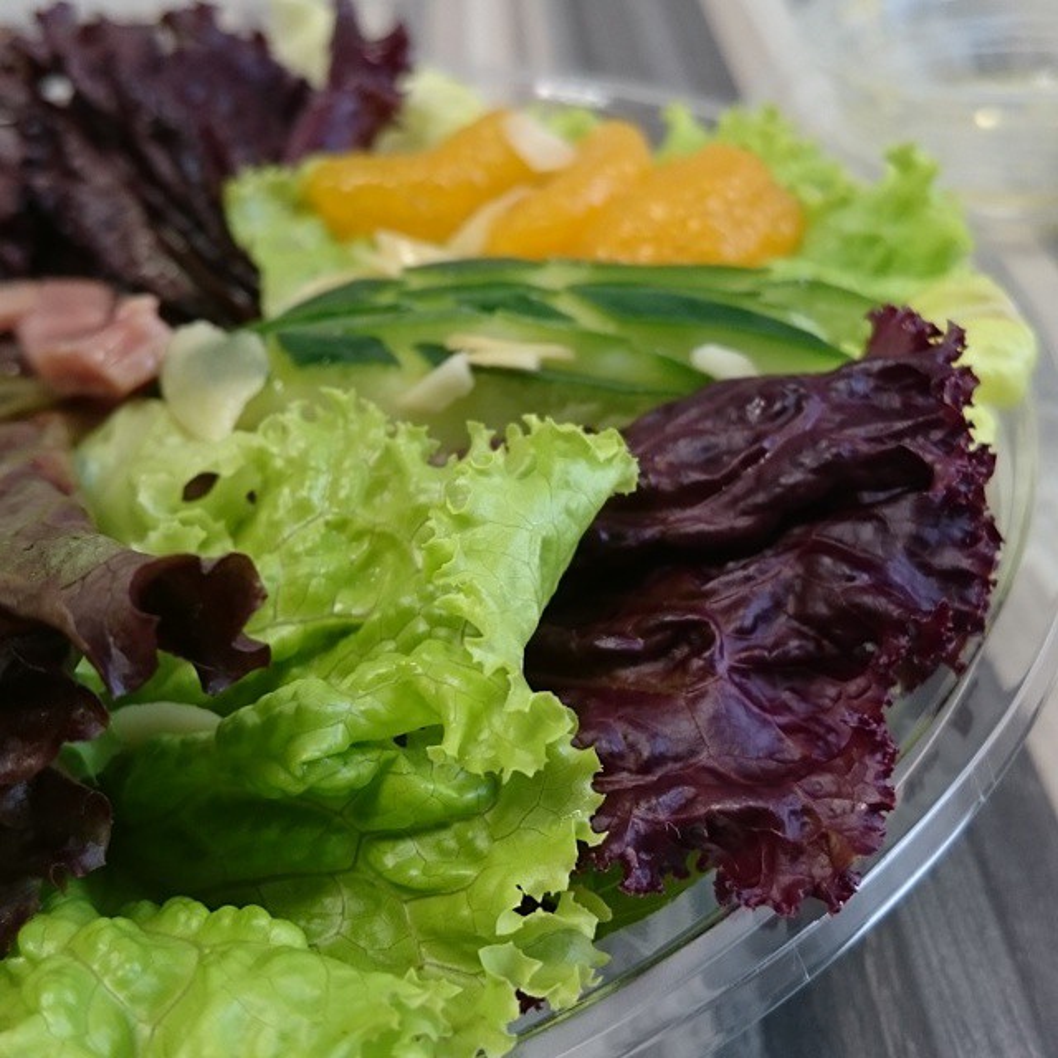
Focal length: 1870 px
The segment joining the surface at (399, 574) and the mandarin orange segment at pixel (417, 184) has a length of 12.4 centimetres.
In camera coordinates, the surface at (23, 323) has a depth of 31.2 centimetres.
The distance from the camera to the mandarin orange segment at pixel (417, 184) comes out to 33.6 centimetres.
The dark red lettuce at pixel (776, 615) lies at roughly 22.9 centimetres from the camera.
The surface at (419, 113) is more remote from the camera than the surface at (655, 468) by 14.8 centimetres.
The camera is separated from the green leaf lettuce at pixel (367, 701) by 21.4 centimetres.
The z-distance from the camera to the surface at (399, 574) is 23.2 centimetres.
